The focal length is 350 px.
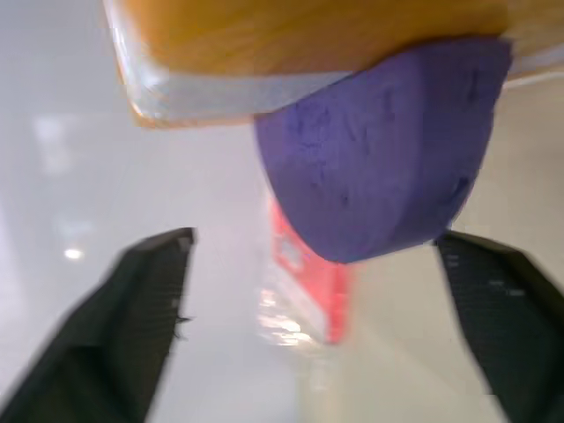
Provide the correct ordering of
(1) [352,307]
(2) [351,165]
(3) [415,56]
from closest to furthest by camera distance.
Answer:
(3) [415,56] < (2) [351,165] < (1) [352,307]

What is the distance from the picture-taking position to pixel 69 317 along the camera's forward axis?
62 millimetres

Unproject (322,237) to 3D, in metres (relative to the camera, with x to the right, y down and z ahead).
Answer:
(0.012, 0.007, 0.100)

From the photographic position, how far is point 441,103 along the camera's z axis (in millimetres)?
64

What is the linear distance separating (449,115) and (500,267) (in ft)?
0.11

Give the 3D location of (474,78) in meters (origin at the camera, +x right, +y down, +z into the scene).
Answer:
(0.036, -0.025, 0.065)

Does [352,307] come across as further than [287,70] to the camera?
Yes

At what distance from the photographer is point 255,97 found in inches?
3.14

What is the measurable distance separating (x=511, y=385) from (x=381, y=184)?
0.156ft

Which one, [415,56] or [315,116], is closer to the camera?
[415,56]

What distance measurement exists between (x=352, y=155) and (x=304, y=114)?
23 millimetres

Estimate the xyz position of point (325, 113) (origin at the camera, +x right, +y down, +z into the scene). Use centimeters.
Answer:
(1.1, -2.5, 8.6)

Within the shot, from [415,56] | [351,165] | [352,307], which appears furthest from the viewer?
[352,307]

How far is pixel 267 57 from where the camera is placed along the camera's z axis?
2.40 inches

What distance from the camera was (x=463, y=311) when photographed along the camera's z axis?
8.5cm

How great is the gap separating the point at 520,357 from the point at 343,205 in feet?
0.16

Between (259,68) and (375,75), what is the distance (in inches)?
0.91

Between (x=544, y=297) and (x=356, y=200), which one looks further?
(x=356, y=200)

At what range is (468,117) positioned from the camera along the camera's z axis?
67 mm

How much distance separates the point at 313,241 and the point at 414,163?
0.150ft

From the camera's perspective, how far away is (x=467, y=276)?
8.4 cm

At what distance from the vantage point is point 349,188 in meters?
0.09

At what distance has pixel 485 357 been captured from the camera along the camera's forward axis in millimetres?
76
